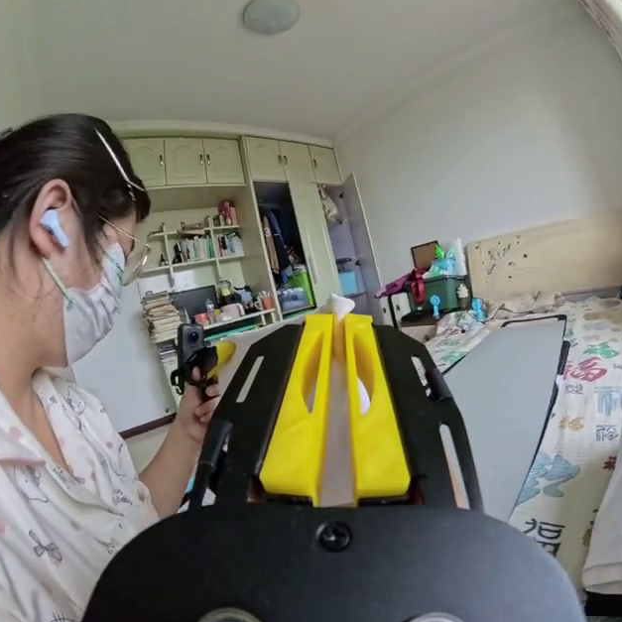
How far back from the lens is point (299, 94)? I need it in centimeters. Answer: Approximately 240.0 cm.
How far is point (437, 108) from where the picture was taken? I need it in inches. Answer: Roughly 88.2 in from the viewpoint.
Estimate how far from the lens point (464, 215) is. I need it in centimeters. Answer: Looks like 230.7 cm.
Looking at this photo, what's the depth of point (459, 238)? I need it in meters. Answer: Estimated at 2.395 m.
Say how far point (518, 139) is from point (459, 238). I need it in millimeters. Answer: 1087 mm
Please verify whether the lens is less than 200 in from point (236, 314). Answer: yes
